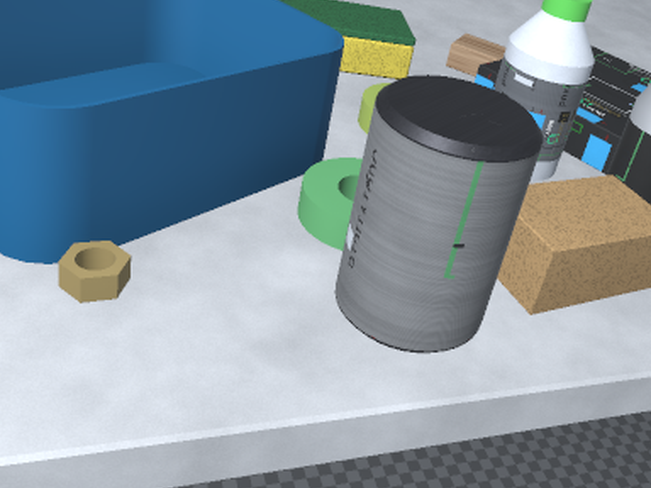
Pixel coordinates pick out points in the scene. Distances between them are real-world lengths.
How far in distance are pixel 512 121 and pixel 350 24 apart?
1.018 feet

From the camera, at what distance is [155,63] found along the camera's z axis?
0.56 meters

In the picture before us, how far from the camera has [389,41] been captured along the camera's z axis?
601mm

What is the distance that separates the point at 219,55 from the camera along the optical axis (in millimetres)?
542

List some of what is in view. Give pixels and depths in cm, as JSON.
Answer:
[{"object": "nut", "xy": [94, 282], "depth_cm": 35.3}, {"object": "block", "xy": [473, 53], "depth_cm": 64.9}]

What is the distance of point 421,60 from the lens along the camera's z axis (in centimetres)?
66.8

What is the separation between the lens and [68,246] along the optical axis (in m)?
0.37

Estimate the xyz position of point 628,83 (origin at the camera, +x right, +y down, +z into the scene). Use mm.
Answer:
(253, -134, 623)

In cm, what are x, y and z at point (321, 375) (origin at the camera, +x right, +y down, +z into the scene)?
(-0.1, 5.6, 34.2)

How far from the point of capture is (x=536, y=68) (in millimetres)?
475

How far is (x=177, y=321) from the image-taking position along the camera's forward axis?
1.172 ft

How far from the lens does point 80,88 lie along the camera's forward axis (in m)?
0.51
